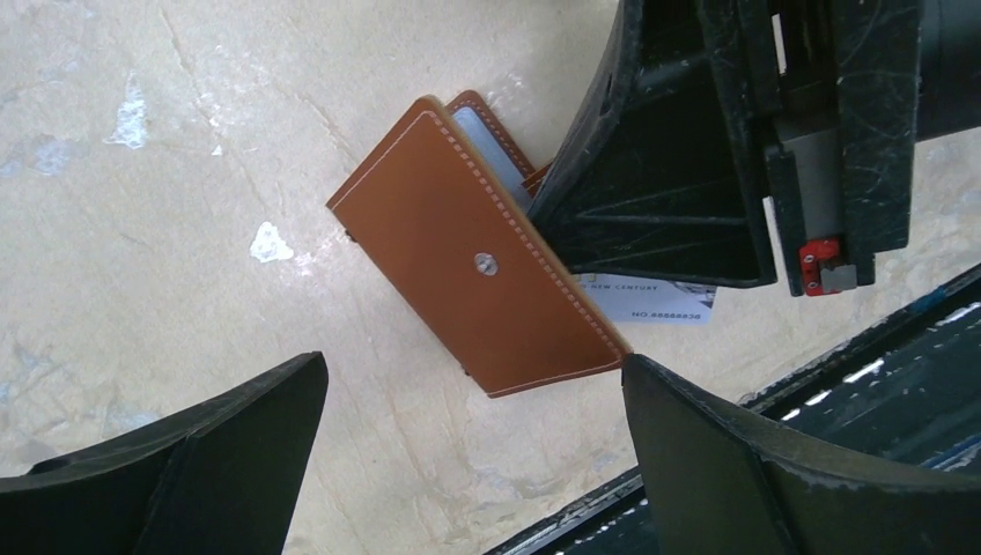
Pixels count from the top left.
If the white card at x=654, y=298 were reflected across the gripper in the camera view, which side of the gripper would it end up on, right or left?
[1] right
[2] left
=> [2]
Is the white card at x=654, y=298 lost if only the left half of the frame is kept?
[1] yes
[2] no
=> [1]
